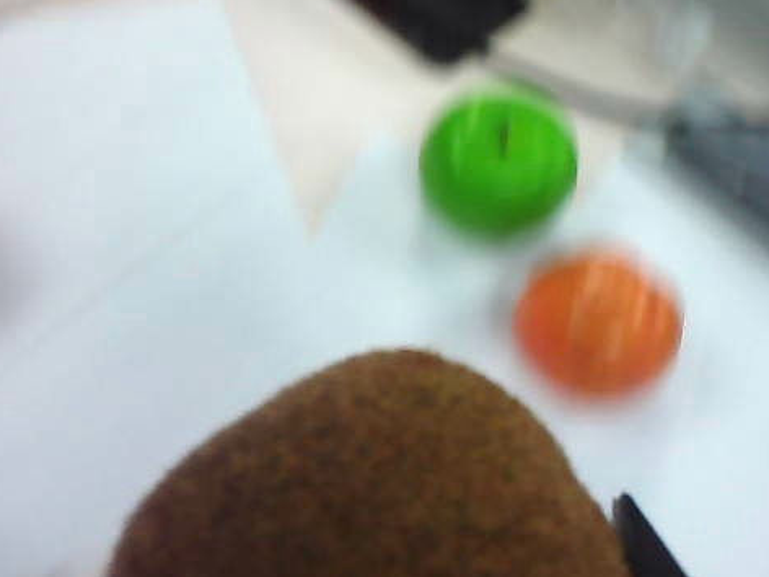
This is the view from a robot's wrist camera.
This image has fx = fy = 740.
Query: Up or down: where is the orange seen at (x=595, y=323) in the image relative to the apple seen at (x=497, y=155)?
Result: down
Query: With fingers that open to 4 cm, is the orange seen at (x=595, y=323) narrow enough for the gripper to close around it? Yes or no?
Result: no
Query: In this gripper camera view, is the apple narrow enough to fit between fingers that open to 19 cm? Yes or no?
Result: yes
